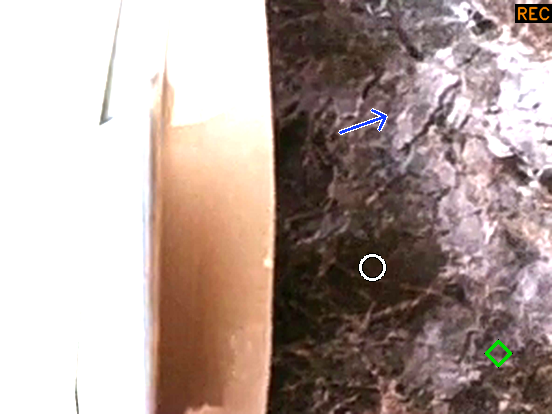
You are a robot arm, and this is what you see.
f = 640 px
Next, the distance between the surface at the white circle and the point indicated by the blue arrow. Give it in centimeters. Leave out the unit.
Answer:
2.4
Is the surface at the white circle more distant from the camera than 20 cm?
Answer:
no
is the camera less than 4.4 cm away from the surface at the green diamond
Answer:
no
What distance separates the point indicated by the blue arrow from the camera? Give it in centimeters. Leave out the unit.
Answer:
10.1
